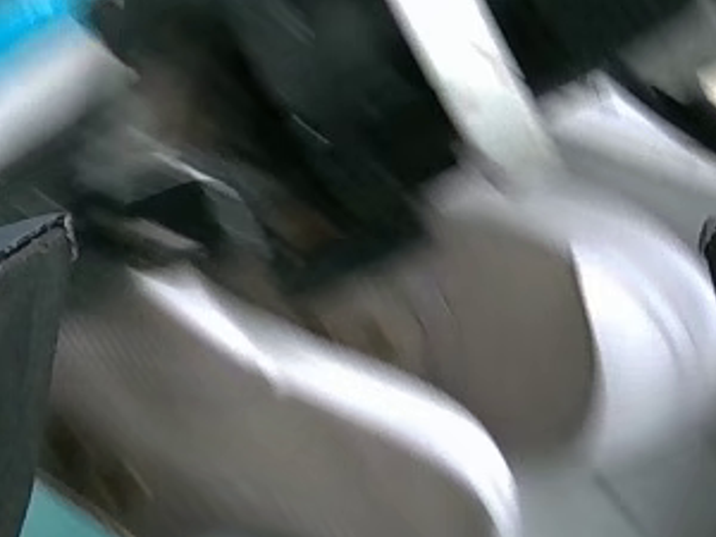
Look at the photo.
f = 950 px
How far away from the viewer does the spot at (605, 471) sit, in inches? ~7.2 in
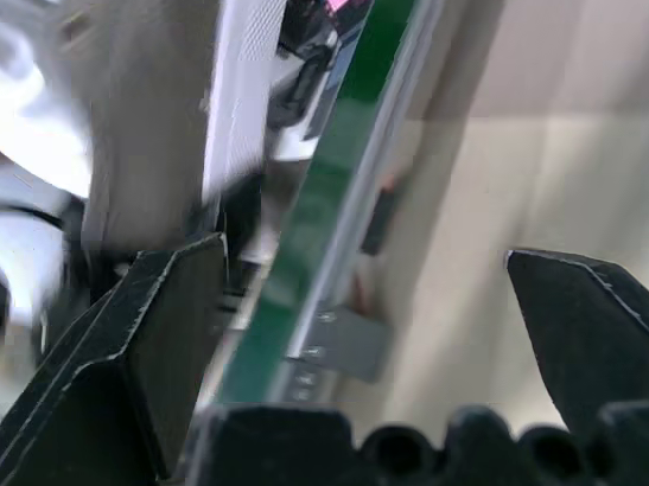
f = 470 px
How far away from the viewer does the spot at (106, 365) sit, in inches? ~2.3 in
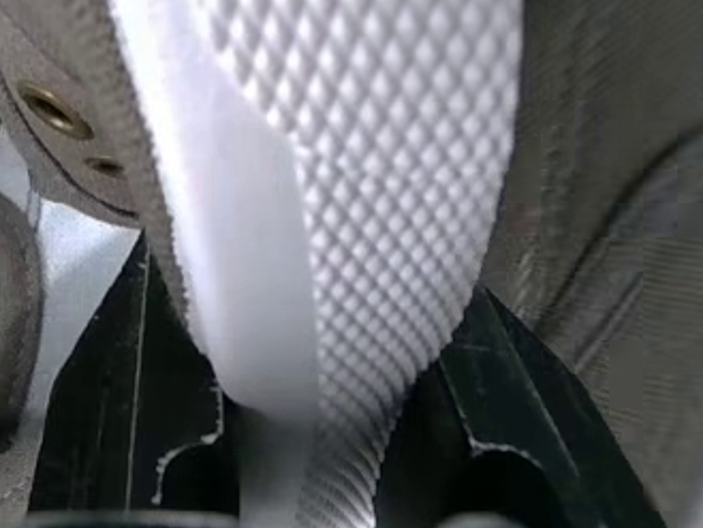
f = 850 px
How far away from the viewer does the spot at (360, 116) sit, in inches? ~2.5 in
